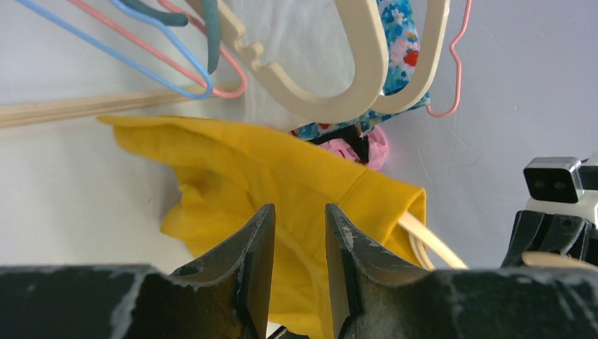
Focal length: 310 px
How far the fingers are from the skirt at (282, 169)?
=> Around 3.7in, I'd say.
